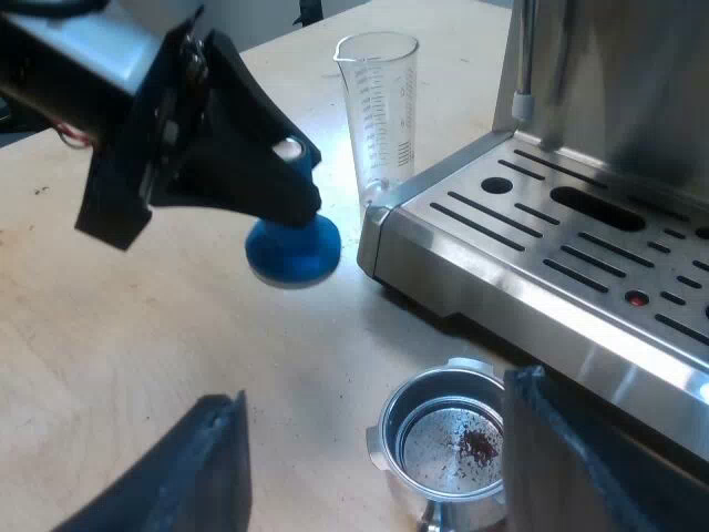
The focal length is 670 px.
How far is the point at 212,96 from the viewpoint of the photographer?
0.883 ft

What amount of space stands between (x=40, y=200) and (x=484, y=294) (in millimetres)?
378

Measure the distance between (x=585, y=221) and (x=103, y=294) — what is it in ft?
0.995

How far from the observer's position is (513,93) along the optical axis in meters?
0.436

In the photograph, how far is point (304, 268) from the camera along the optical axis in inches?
13.49

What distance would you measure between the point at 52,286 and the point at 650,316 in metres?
0.368

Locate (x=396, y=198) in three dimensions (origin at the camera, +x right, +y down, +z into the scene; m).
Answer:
(0.019, -0.048, 0.404)

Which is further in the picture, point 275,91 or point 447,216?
point 275,91

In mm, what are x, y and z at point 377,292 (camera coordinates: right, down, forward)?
(8, 9, 426)

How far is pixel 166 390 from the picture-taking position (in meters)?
0.377

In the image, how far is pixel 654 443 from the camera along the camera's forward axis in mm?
323

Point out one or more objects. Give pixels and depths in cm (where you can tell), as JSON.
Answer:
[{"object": "metal holder", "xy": [450, 442], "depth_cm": 28.5}, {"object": "tamper", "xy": [291, 249], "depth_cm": 34.1}, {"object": "slotted steel drip tray", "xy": [555, 255], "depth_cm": 35.2}, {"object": "measuring glass", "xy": [381, 112]}, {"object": "steam wand", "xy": [521, 68], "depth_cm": 40.8}]

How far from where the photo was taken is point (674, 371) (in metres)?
0.293

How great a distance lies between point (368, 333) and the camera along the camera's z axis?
39.9 cm

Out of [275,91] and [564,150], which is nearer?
[564,150]

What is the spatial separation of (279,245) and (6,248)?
0.264 m

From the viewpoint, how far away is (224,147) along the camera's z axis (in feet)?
0.886
